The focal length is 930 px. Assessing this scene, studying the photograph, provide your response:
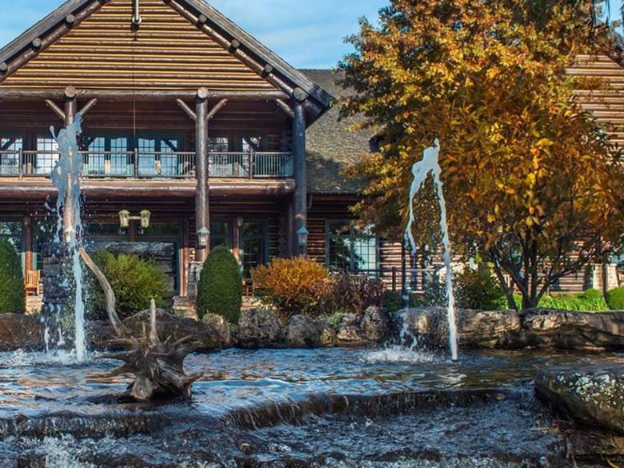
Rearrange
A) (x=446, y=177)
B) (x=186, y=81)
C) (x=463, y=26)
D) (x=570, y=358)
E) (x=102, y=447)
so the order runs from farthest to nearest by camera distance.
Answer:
1. (x=186, y=81)
2. (x=463, y=26)
3. (x=446, y=177)
4. (x=570, y=358)
5. (x=102, y=447)

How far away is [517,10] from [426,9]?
13.6 metres

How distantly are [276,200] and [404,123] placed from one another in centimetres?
835

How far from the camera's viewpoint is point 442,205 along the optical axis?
1398cm

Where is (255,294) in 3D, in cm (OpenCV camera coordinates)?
(-127, 134, 2056)

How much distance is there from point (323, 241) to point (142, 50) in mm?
8053

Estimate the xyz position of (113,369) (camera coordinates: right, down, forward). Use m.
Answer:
(-2.22, 1.52, 10.20)

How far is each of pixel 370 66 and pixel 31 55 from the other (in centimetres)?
942

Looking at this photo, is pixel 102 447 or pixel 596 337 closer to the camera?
pixel 102 447

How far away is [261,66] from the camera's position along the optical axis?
26.2 metres

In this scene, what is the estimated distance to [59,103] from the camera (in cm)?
2591

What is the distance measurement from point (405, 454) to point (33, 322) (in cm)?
855

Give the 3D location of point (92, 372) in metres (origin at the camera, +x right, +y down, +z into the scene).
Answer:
(-2.35, 1.49, 9.72)

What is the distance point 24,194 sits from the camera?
81.8 feet

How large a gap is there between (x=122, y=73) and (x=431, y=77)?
9.30 m

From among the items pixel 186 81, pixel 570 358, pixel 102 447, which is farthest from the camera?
pixel 186 81

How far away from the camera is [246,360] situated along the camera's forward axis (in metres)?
11.6

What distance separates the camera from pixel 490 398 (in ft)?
26.8

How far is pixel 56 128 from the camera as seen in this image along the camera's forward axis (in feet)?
87.9

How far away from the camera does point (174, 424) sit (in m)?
6.46

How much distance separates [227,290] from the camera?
57.4 feet

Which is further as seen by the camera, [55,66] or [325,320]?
[55,66]

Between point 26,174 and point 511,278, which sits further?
point 26,174
